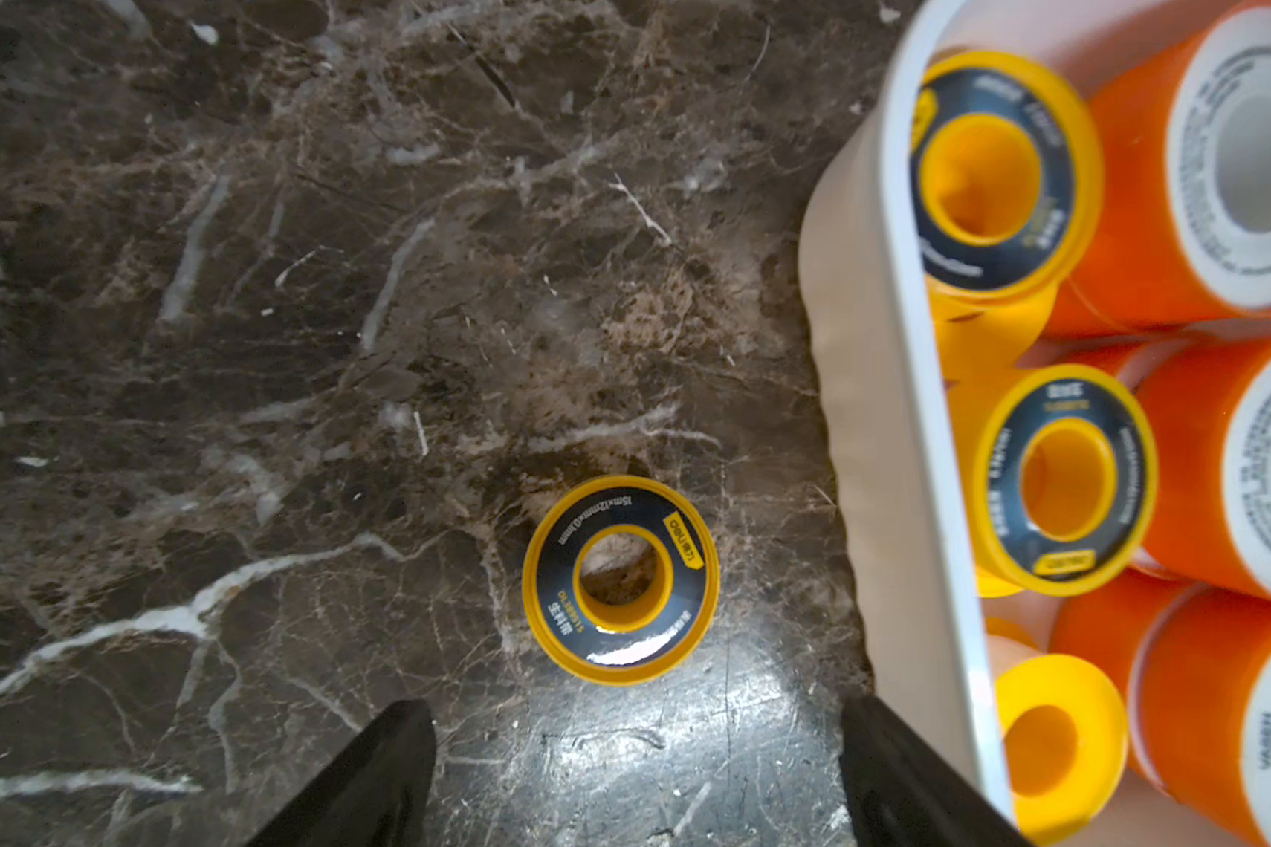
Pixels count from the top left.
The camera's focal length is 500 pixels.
> If you cut the photo vertically between the sealing tape spool at (616, 646) and the yellow spool at (1057, 701), would the yellow spool at (1057, 701) be on the left-hand piece?
No.
> If a vertical line swept across the image from left to right, which would it hit last: the sealing tape spool at (616, 646) or the yellow spool at (1057, 701)?
The yellow spool.
